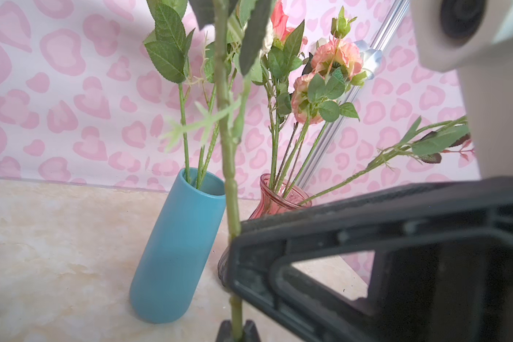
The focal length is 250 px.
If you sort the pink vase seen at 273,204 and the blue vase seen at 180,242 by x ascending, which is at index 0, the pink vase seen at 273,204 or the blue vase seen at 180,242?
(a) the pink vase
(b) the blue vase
(b)
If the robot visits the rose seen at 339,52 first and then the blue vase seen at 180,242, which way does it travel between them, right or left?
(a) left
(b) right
(a)
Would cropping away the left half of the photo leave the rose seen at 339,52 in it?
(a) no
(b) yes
(b)
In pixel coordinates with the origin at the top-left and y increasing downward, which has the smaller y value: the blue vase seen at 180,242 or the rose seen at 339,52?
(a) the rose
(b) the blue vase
(a)
